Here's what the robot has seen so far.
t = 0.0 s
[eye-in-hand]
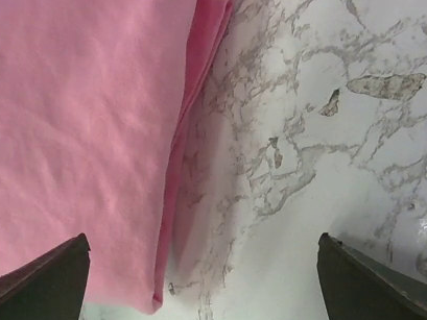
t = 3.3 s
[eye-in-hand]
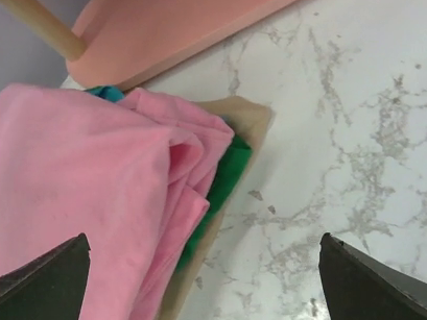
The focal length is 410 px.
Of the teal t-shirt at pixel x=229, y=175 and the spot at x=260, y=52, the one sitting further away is the spot at x=260, y=52.
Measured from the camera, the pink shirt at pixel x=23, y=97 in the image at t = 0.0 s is 196 mm away.
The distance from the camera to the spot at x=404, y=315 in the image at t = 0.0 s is 84 mm.
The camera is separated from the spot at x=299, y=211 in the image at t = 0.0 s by 162 mm.
